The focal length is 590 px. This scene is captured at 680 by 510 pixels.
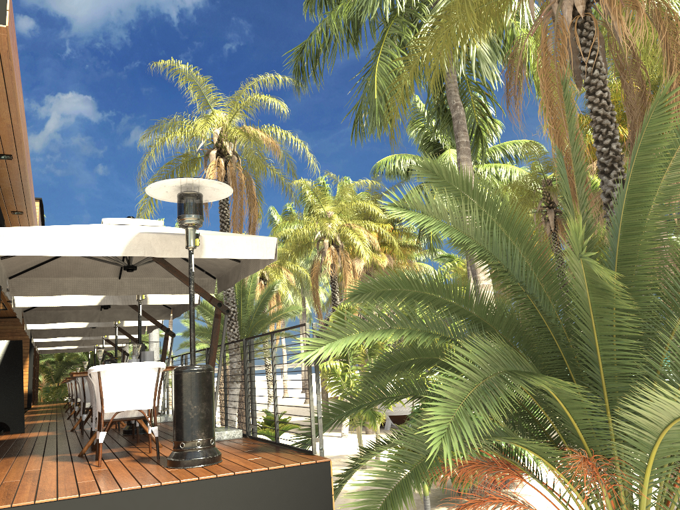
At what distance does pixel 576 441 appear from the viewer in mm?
4537

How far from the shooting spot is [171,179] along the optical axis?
4564mm

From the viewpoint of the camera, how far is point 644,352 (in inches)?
181

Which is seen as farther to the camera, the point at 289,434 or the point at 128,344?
the point at 128,344

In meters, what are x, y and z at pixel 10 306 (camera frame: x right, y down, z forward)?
(-9.52, 1.82, 17.04)

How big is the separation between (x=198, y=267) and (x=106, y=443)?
2.21 m

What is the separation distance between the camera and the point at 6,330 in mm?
19345

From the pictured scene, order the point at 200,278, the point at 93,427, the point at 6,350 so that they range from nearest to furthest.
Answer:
the point at 93,427, the point at 200,278, the point at 6,350

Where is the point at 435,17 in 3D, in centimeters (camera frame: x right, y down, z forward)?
(133, -314, 817)

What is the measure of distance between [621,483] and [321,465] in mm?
2370

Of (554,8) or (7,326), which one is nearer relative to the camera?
(554,8)

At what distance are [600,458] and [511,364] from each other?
133 cm

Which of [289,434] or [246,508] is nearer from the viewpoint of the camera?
[246,508]

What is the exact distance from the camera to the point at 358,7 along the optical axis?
1169 centimetres

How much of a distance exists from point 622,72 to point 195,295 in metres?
6.74

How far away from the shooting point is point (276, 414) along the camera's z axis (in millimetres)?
5207

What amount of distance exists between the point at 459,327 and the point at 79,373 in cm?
336

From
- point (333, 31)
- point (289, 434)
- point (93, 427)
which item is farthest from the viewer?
point (289, 434)

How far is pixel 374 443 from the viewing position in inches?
224

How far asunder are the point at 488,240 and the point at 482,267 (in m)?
7.80

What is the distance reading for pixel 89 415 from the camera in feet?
28.7

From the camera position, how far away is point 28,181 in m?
6.85

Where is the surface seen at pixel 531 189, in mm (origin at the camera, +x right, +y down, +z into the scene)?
(6565, -1856, 20175)
